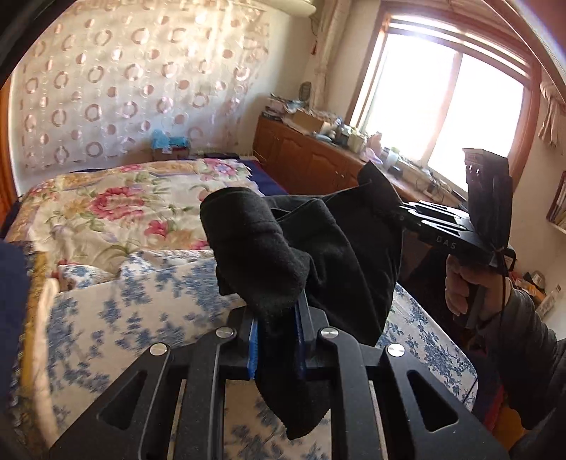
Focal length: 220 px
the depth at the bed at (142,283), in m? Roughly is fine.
0.22
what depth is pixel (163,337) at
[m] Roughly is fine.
0.19
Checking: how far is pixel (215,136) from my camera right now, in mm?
1711
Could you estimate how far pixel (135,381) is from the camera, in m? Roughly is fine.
0.05
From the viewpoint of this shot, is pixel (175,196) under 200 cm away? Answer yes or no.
yes
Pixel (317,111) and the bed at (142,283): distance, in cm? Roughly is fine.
189
